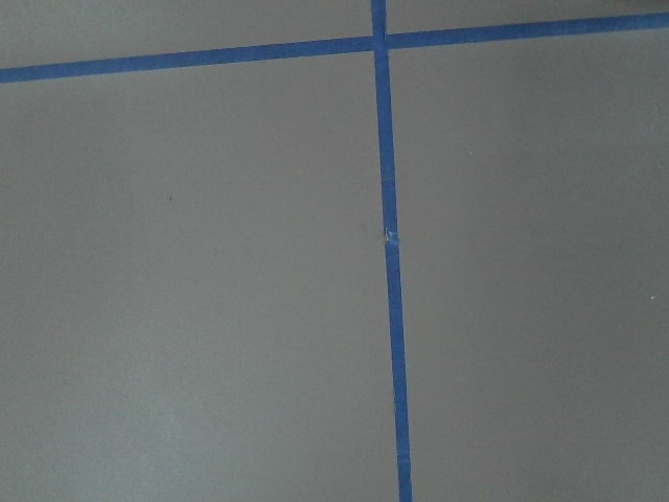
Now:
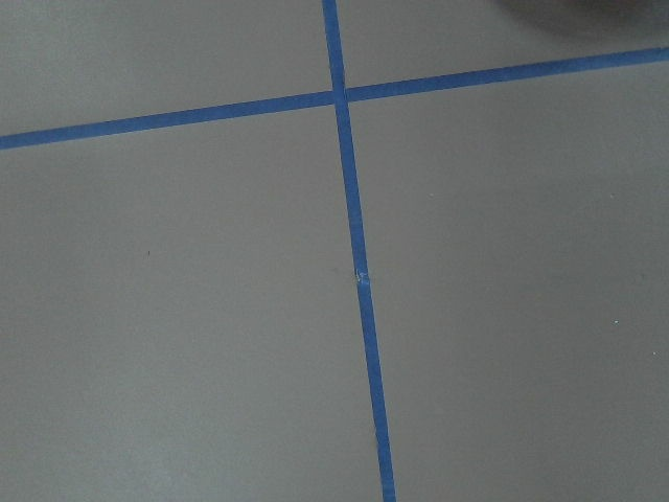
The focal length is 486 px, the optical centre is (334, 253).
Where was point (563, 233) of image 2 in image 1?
[605, 202]
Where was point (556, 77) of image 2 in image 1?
[611, 35]
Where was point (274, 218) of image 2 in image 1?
[303, 169]
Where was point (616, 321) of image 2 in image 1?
[652, 297]
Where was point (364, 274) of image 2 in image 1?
[393, 233]
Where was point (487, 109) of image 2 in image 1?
[535, 65]
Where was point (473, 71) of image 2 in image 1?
[523, 23]
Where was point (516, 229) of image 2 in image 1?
[556, 195]
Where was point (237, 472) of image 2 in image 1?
[250, 429]
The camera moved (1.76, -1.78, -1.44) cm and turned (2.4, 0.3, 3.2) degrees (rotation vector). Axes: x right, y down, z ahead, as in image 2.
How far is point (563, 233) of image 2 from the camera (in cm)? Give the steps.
In image 1: (605, 202)
Lens distortion: small
Corrected for the turn = (605, 202) rotated by (-2.4, -0.3, -3.2) degrees = (598, 208)
Shift in x = 598 - 563 = 35 px
Pixels from centre = 598 - 334 = 264 px
Depth = (focal length * move right - pixels from centre * move ahead) / shift = (486 * 1.76 - 264 * (-1.44)) / 35 = (855.36 - (-380.16)) / 35 = 1235.52 / 35 = 35.3 cm
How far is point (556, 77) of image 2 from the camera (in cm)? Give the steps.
In image 1: (611, 35)
Lens distortion: small
Corrected for the turn = (611, 35) rotated by (-2.4, -0.3, -3.2) degrees = (591, 45)
Shift in x = 591 - 556 = 35 px
Pixels from centre = 591 - 334 = 257 px
Depth = (focal length * move right - pixels from centre * move ahead) / shift = (486 * 1.76 - 257 * (-1.44)) / 35 = (855.36 - (-370.08)) / 35 = 1225.44 / 35 = 35.0 cm
